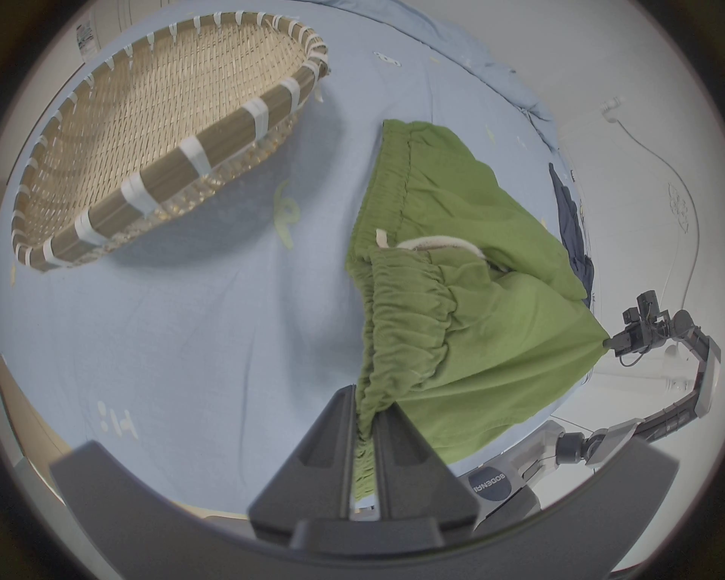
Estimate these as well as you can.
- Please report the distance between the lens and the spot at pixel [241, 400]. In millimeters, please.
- It's roughly 114 mm from the lens.
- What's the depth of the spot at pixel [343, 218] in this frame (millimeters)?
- That's 155 mm.
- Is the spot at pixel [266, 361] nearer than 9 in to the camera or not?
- Yes.
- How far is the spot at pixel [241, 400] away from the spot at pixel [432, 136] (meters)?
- Approximately 0.317 m.
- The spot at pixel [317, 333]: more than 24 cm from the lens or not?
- No.
